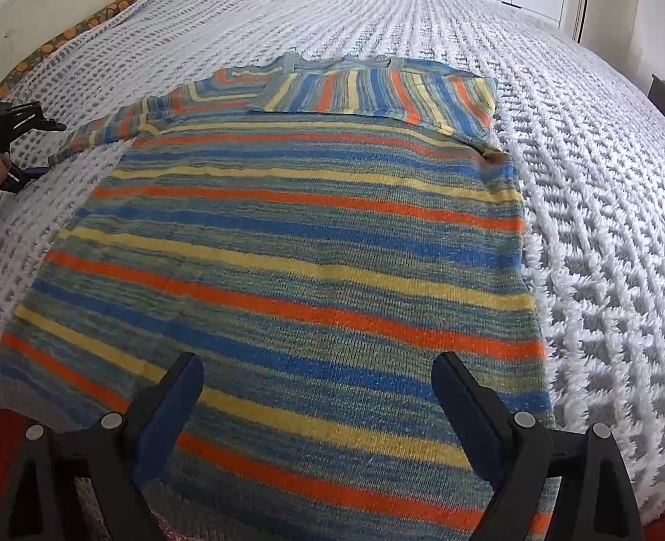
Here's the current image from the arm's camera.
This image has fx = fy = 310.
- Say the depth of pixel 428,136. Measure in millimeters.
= 246
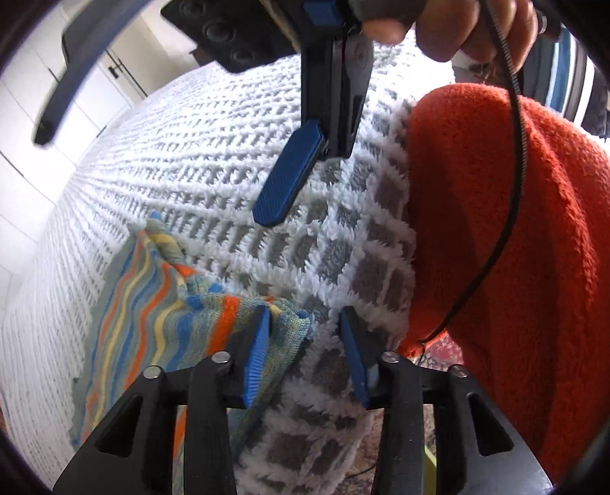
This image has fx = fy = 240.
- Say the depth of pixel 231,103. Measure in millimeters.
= 275
